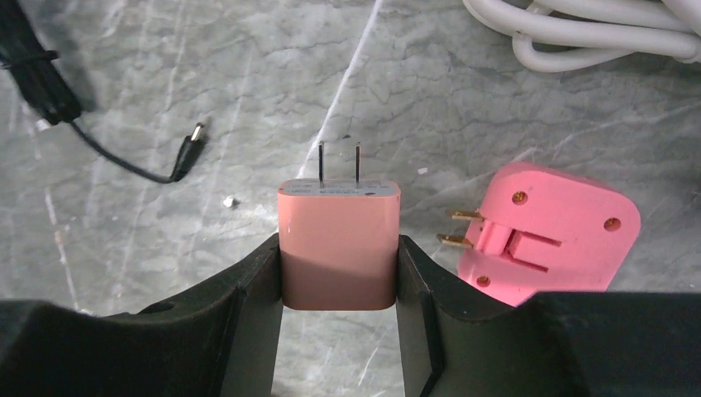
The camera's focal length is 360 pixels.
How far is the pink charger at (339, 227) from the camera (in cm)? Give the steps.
Actual size ≈ 4.1 cm
Edges: (278, 227), (398, 227)
Apparent size = 398 − 278 = 120 px
Distance = focal length × actual size / apparent size = 360 × 4.1 / 120 = 12.3 cm
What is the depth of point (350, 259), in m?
0.121
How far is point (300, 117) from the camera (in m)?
0.163
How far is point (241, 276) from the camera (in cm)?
9.6
